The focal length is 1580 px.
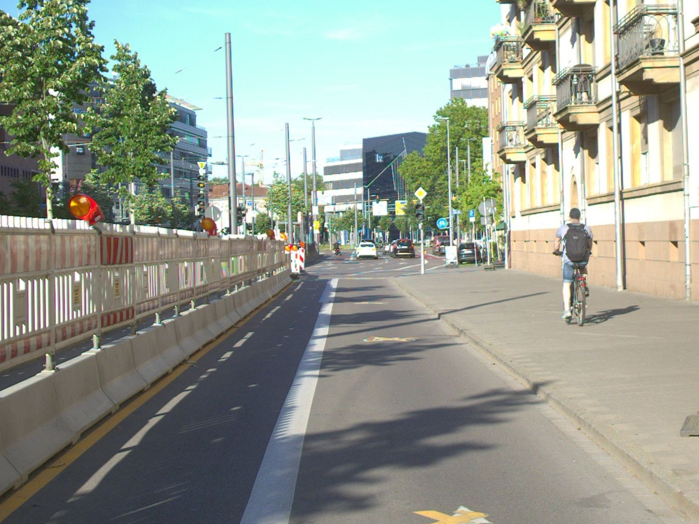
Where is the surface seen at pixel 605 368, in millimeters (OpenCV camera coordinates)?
(2601, 1077, 15977)

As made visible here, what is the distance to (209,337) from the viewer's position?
69.1 feet

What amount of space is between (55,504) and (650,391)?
6.61 meters

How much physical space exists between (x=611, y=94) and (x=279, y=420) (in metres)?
29.8

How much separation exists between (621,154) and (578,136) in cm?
867

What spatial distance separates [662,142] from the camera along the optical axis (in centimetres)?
3379

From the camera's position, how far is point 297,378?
53.5 ft

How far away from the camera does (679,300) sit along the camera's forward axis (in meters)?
28.8

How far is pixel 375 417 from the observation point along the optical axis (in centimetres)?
1274

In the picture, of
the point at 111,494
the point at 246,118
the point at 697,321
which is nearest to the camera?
the point at 111,494

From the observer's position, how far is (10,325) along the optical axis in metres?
9.86

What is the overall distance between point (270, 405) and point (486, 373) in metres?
3.97

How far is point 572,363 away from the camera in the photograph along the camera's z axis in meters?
16.9

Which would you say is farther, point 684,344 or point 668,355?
point 684,344

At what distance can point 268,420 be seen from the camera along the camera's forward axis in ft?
41.3

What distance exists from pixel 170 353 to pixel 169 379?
107cm

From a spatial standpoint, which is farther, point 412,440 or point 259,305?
point 259,305

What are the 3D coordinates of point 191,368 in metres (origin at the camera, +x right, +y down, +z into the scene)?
(-1.74, 1.16, 17.37)

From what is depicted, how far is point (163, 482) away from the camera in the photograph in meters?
9.47

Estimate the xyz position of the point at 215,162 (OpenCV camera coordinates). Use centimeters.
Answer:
(-523, -385, 6152)

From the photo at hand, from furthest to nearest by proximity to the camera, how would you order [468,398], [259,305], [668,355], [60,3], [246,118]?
[246,118], [259,305], [60,3], [668,355], [468,398]

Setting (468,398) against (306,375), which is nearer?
(468,398)

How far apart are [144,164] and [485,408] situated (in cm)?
2507
